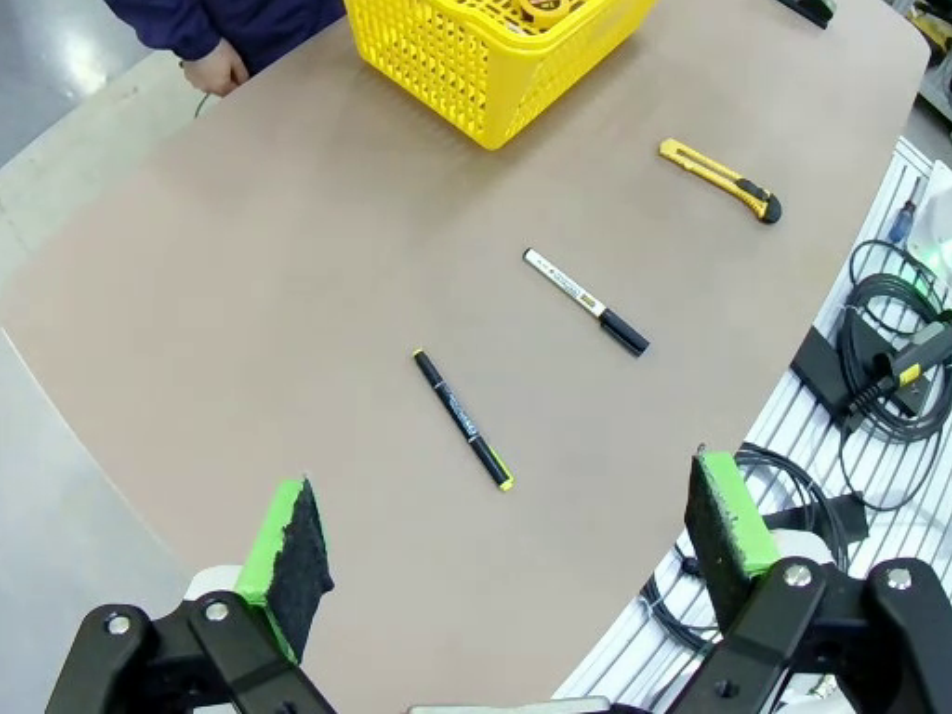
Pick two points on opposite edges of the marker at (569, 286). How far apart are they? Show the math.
True size ≈ 13.7 cm
Edges: (526, 250), (644, 350)
Size in the image = √((644 − 526)² + (350 − 250)²) = 155 px
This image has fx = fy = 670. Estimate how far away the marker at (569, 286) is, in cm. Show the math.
Distance = focal length × true size ÷ size in the image = 670 × 13.7 ÷ 155 = 59.2 cm
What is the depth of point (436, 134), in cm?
65.5
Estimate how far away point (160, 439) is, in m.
0.499
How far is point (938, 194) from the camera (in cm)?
86.6
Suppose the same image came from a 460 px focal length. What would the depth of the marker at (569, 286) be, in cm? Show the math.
Distance = focal length × true size ÷ size in the image = 460 × 13.7 ÷ 155 = 40.7 cm
